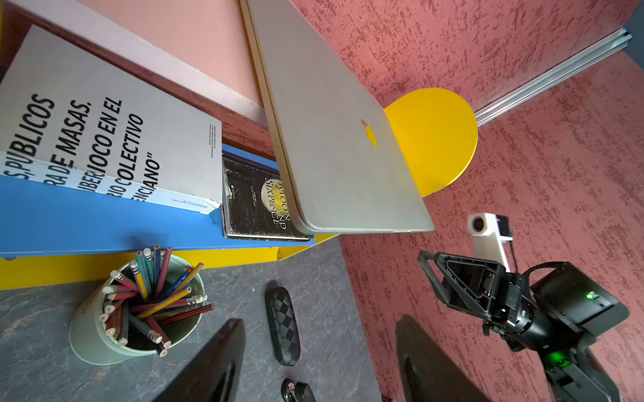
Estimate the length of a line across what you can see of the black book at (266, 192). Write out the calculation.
Real span ≈ 16.0 cm
Edge pixels: (266, 240), (267, 166)
Apparent span = √((267 − 266)² + (240 − 166)²) = 74 px
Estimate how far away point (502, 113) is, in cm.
71.8
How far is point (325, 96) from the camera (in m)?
0.19
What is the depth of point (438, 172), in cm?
41.6
